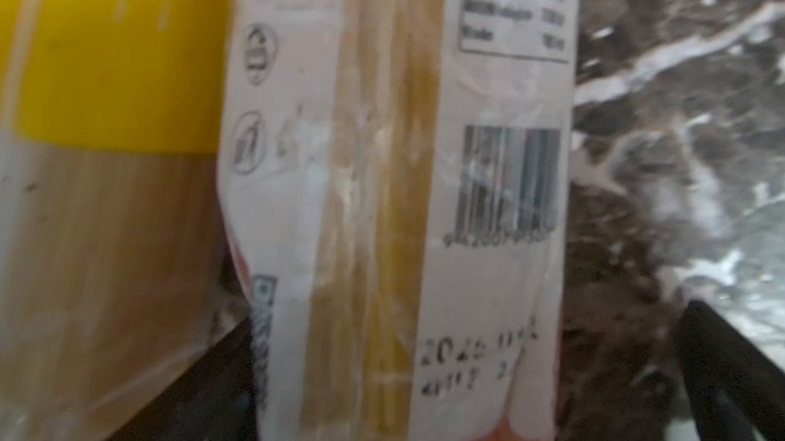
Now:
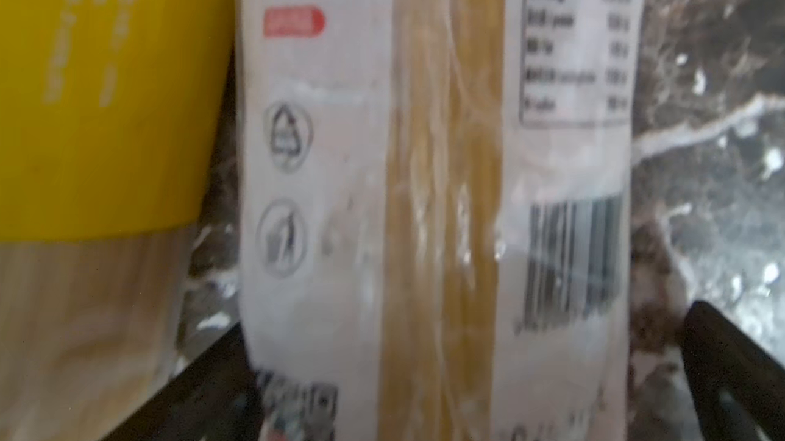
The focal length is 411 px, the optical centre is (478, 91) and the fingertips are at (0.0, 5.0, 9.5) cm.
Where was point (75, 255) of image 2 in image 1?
[133, 167]
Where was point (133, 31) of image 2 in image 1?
out of view
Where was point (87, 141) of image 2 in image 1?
[144, 61]
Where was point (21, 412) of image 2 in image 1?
[86, 310]
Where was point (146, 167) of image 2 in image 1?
[194, 93]
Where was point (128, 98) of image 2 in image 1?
[179, 27]
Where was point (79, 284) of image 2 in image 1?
[137, 194]
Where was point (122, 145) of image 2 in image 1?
[174, 70]
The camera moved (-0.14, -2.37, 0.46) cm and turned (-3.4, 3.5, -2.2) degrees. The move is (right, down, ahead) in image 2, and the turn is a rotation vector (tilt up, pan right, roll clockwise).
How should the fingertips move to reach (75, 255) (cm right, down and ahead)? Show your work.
Match in image 1: (133, 167)
Lens distortion: small
With the camera's turn undone = (133, 167) rotated by (3.4, -3.5, 2.2) degrees = (89, 131)
Parallax in y = 131 - 255 = -124 px
Pixels from centre = 131 - 91 = 40 px
Depth = (focal length × move down - pixels from centre × move ahead) / parallax = (411 × (-2.37) - 40 × 0.46) / (-124) = (-974.07 - 18.4) / (-124) = -992.47 / (-124) = 8.0 cm
Right of the camera ≈ -7.9 cm
Down from the camera ≈ 3.0 cm
Offset = (right, down, depth) - fingertips = (-7.9, 3.0, 8.0) - (0.0, 5.0, 9.5) = (-7.9, -2.0, -1.5) cm
Between the fingers? no
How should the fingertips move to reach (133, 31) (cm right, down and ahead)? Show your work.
Match in image 1: out of view, so can't triangulate
Depth ≈ 8.4 cm
Right of the camera = (x - centre x) × depth / focal length = (133 - 478) × 8.4 / 411 = -7.1 cm
Down from the camera = (y - centre y) × depth / focal length = (31 - 91) × 8.4 / 411 = -1.2 cm
Offset = (right, down, depth) - fingertips = (-7.1, -1.2, 8.4) - (0.0, 5.0, 9.5) = (-7.1, -6.2, -1.1) cm
Between the fingers? no
